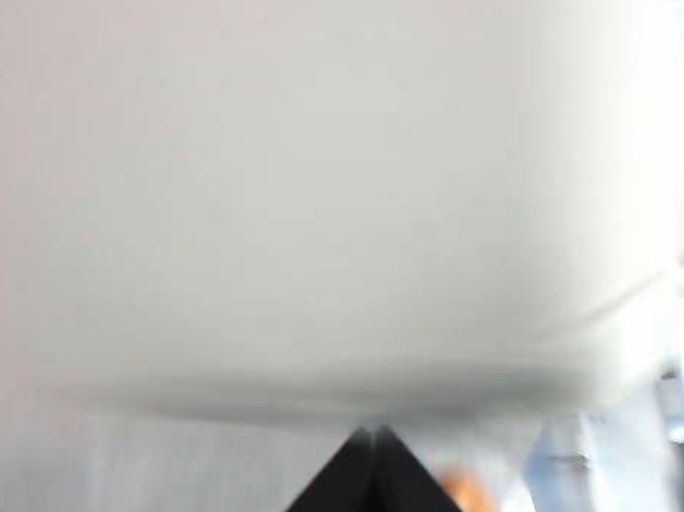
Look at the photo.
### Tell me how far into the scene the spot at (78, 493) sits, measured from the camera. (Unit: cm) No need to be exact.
roughly 24 cm

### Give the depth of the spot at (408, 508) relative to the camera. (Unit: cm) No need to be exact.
roughly 9 cm

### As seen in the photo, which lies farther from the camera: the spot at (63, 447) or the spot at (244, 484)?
the spot at (244, 484)

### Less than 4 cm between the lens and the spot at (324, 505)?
no

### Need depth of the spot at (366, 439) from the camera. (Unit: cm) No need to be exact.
roughly 12 cm

